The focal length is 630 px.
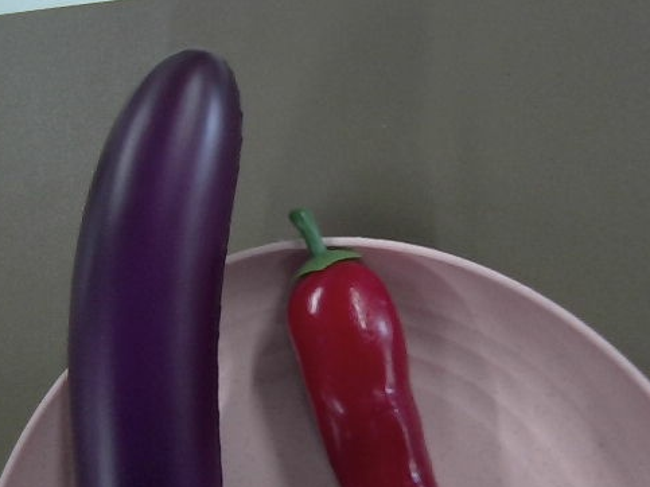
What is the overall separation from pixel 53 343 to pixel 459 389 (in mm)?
159

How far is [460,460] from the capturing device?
0.653ft

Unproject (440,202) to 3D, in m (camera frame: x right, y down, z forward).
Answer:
(0.041, -0.015, 0.225)

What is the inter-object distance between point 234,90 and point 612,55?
13.6cm

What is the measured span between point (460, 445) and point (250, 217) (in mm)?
110

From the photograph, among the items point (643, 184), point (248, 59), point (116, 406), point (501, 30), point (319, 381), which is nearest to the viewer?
point (116, 406)

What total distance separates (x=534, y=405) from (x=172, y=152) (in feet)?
0.426

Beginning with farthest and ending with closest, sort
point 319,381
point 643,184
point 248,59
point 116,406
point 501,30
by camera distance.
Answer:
point 248,59, point 501,30, point 643,184, point 319,381, point 116,406

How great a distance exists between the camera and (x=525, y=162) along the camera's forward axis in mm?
221

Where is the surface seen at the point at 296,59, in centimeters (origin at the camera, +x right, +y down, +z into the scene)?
(-1.2, -7.5, 25.3)

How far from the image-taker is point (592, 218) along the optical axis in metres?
0.212

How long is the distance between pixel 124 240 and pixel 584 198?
150mm

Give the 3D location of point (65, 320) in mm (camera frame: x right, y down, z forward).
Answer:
(-105, 31, 251)

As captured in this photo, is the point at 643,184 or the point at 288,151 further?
the point at 288,151

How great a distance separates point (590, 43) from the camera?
22.6cm

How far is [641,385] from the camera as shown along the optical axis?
6.75 inches

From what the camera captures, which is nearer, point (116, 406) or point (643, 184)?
point (116, 406)

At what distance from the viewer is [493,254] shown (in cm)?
21.7

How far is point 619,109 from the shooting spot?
21.8 cm

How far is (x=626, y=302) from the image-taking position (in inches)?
8.03

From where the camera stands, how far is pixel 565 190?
216 millimetres

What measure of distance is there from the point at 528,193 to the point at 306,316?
3.57 inches
